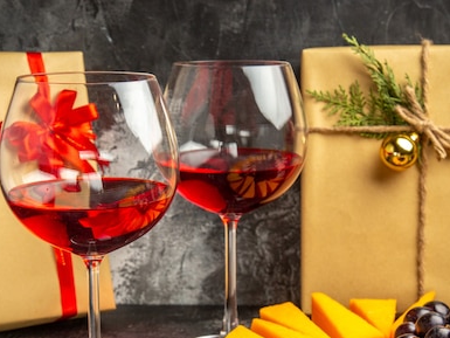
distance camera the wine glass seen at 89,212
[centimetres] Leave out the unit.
85.2
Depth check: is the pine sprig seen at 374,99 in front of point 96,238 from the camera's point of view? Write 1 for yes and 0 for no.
0
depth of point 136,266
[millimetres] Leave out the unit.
1161
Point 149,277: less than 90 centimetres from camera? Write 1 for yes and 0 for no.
0
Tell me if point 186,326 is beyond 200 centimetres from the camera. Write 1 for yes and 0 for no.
0
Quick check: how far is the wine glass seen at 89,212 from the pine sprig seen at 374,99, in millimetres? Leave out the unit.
298
